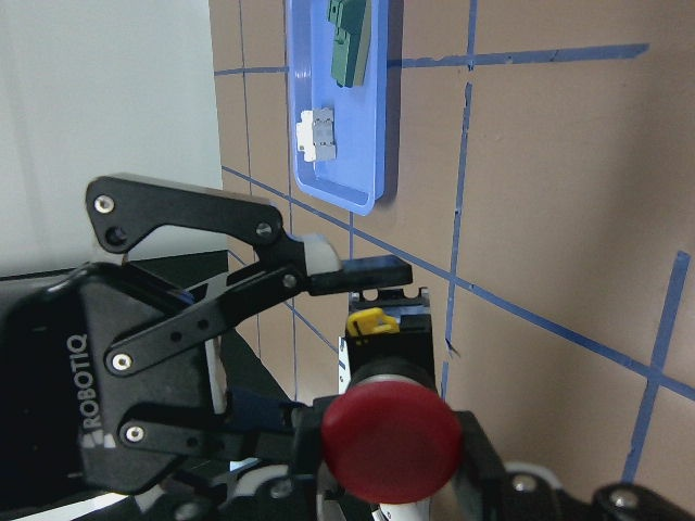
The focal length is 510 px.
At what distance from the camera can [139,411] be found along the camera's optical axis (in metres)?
0.167

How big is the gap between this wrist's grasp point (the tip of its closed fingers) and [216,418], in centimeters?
6.0

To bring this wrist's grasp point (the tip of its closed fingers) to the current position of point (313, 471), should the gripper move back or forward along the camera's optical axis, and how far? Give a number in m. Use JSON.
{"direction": "back", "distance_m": 0.037}

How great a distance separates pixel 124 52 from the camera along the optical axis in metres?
1.483

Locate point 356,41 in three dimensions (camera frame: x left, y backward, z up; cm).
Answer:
(-0.9, -65.3, 28.3)

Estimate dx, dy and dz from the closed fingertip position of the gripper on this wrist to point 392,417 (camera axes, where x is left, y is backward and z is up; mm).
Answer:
(0, 23, 15)

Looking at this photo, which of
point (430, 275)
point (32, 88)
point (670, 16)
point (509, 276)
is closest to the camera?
point (670, 16)

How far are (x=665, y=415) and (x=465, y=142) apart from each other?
0.311m

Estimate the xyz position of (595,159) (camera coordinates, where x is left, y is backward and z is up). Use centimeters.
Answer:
(-19.9, -40.9, 8.2)

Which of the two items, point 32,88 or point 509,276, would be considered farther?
point 32,88

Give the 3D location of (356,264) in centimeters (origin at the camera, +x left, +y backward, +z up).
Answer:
(-0.3, -18.5, -0.1)

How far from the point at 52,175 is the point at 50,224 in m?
0.153

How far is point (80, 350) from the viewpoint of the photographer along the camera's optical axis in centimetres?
15.9

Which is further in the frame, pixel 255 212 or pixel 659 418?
pixel 659 418

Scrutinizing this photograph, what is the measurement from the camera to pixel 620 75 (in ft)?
1.248

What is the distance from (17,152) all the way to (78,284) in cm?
161.3

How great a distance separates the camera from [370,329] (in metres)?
0.174

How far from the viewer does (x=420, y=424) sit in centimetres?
13.7

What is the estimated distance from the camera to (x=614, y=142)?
0.393m

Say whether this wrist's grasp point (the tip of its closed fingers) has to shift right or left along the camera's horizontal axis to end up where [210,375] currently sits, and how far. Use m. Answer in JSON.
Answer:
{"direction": "left", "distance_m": 0.059}

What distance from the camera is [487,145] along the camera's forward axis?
1.676 ft

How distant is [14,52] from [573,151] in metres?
1.548

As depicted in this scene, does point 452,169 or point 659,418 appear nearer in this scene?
point 659,418

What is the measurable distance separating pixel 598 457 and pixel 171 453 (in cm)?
41.5

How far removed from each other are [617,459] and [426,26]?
1.554 feet

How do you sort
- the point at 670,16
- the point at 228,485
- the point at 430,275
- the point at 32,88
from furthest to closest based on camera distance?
the point at 32,88 → the point at 430,275 → the point at 670,16 → the point at 228,485

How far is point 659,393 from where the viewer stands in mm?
392
